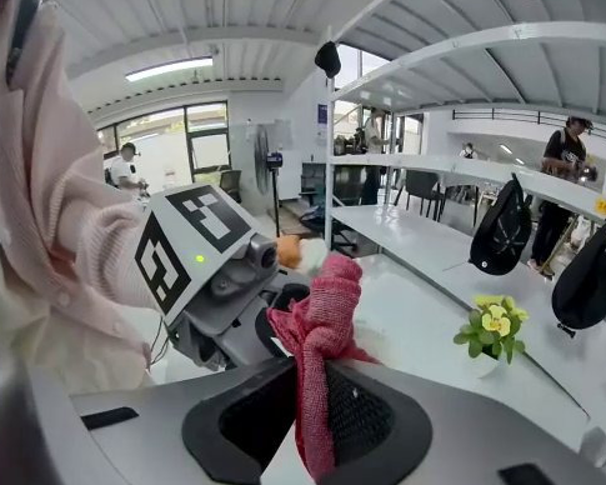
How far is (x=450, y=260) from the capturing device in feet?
2.157

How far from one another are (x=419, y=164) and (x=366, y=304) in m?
0.553

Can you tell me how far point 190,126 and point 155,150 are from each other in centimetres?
90.0

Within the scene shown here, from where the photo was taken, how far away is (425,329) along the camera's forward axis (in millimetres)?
343

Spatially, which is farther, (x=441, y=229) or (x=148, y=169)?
(x=148, y=169)

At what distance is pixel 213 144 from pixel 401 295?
14.960 ft

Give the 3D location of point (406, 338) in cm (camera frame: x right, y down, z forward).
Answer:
(21.8, 19.6, 33.1)

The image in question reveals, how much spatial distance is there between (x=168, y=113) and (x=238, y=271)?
5121 mm

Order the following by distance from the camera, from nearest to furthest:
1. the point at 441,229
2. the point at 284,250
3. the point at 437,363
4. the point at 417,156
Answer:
1. the point at 437,363
2. the point at 417,156
3. the point at 441,229
4. the point at 284,250

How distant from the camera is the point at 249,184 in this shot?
3829 millimetres

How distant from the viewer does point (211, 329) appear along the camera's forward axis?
104 mm

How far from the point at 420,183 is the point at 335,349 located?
7.968ft

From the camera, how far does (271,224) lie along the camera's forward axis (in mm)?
3220

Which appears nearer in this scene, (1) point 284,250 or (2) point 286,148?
(1) point 284,250

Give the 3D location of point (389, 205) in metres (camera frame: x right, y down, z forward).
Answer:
(0.730, -0.326, 1.520)

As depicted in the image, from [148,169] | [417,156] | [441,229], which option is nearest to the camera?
[417,156]

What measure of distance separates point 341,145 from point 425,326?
4.640 m

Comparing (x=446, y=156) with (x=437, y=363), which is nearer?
(x=437, y=363)

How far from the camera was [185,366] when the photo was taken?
0.936ft

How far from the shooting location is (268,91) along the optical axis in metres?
3.528

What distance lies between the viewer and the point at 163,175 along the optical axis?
138.38 inches

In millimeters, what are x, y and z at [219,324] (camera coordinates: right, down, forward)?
(-54, 51, 107)

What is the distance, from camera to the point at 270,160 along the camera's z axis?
1.994 m
